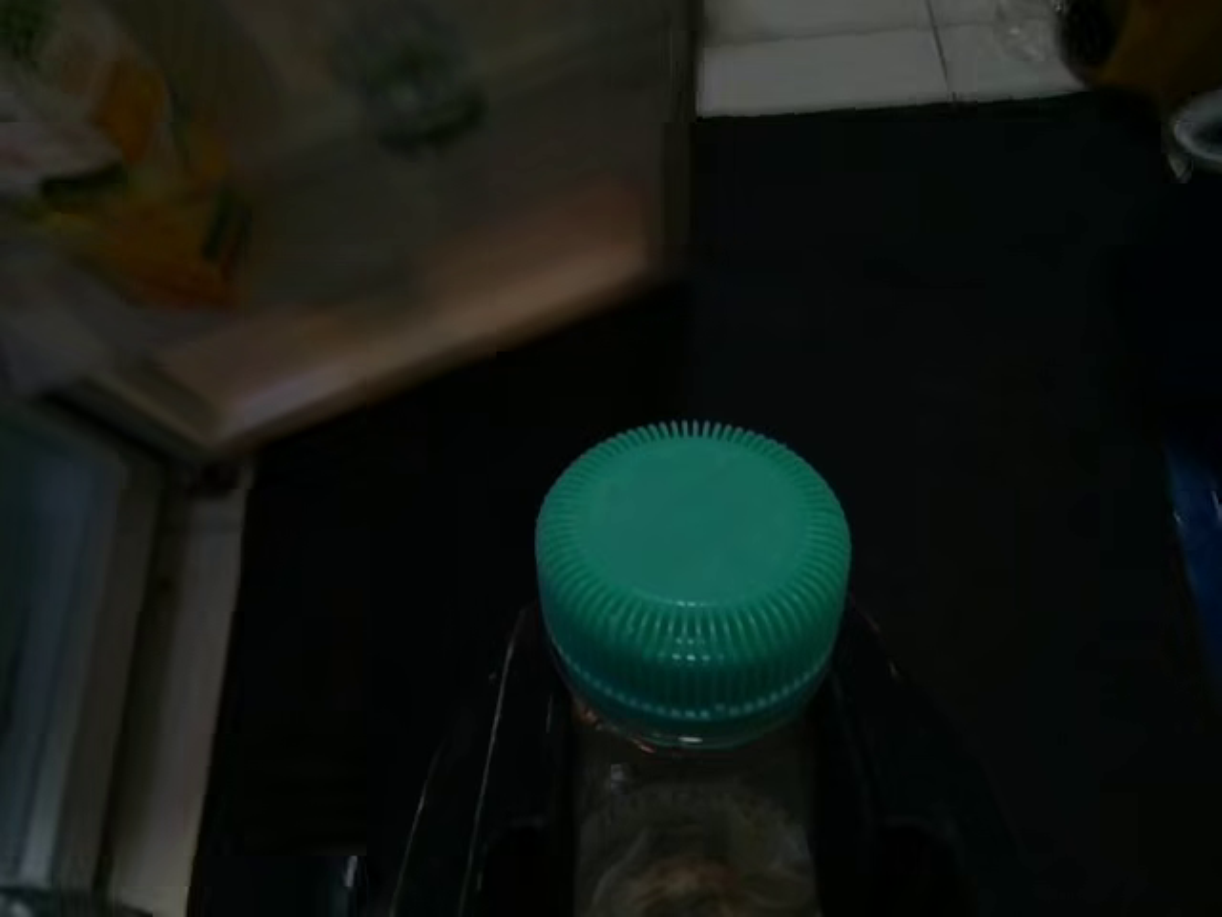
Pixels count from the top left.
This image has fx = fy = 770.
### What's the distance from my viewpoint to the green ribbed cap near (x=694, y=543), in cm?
7.1

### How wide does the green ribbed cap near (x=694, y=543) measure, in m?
0.028

